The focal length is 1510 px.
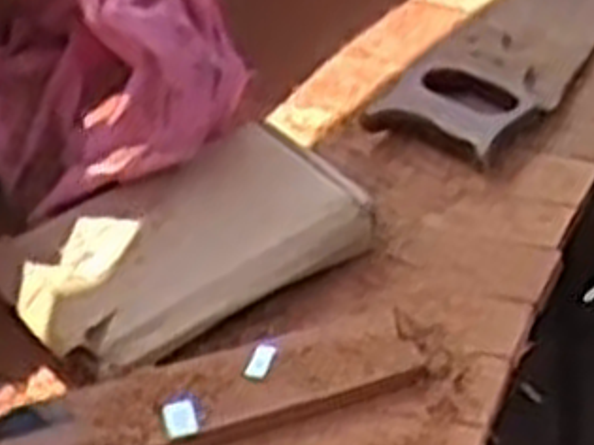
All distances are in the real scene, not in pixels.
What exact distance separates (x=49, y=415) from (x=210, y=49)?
0.840 feet

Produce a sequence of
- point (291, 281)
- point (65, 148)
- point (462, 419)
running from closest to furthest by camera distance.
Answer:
point (462, 419)
point (291, 281)
point (65, 148)

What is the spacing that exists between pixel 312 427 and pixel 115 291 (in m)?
0.155

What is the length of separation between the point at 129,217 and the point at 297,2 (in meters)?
0.446

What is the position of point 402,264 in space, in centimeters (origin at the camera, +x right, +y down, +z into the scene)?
(6.6, 2.7, 94.4)

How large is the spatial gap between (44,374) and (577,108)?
0.426m

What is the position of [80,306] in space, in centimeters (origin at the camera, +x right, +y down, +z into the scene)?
(-12.6, 4.9, 89.2)

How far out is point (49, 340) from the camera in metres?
0.889

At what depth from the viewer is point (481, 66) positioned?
1117 mm

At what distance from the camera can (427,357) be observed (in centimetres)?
85.7

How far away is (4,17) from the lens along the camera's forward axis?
43.83 inches

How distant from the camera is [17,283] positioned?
921 millimetres

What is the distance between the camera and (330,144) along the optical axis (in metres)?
1.068

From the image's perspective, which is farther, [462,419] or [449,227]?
[449,227]

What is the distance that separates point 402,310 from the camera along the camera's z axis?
2.897 ft

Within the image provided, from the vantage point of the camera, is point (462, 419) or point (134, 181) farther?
point (134, 181)

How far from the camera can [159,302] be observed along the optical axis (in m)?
0.900

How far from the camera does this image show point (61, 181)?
983 millimetres

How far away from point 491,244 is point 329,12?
0.456 meters

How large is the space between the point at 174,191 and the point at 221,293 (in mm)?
97

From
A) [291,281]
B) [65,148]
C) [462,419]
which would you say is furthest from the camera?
[65,148]

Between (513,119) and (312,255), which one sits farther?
(513,119)

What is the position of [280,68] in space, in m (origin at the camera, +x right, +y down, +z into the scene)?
(-0.015, -0.136, 1.340)
